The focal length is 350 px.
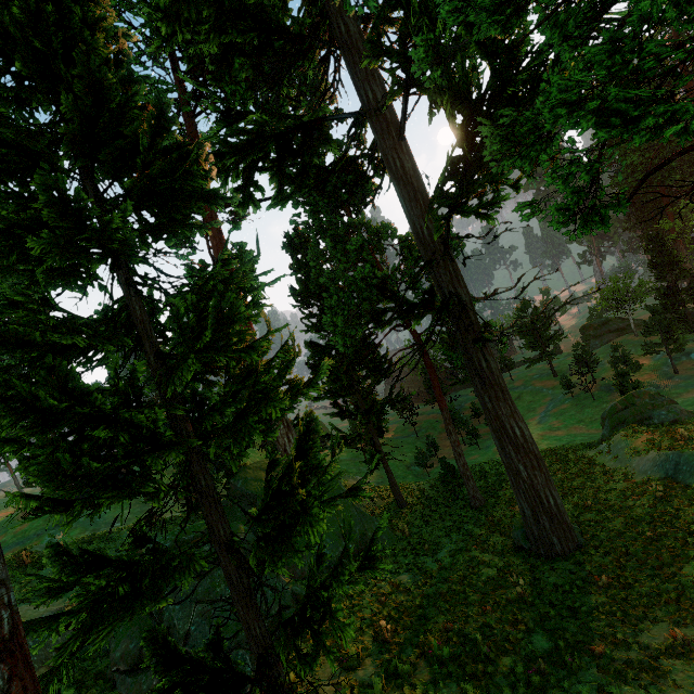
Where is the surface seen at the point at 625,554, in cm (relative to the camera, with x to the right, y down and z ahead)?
(1115, 832, 1391)

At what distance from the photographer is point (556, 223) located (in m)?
7.25

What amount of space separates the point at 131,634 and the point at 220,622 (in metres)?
7.83

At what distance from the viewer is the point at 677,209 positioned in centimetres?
5256

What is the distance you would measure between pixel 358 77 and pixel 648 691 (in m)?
22.8

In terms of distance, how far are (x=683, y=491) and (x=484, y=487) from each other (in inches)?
529

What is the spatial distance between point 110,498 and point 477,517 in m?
24.0

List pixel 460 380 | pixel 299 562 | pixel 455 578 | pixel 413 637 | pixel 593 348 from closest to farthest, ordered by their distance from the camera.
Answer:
1. pixel 299 562
2. pixel 413 637
3. pixel 455 578
4. pixel 460 380
5. pixel 593 348

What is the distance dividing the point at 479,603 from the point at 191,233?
1568 cm

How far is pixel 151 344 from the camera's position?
559 cm

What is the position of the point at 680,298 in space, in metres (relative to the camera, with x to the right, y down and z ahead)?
(37.00, -5.35, 38.50)

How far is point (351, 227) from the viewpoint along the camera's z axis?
72.7ft

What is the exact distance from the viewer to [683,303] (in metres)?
39.9

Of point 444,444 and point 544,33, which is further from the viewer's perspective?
point 444,444

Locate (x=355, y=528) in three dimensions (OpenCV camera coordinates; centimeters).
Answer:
(50, 1106, 2112)

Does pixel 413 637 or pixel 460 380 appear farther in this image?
pixel 460 380

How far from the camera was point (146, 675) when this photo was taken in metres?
10.3

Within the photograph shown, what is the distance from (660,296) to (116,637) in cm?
5501

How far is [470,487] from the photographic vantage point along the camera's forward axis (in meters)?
25.1

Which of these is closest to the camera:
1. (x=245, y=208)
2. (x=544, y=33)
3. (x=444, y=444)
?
(x=544, y=33)

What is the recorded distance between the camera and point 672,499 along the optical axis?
1585cm

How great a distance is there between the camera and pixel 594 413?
131ft
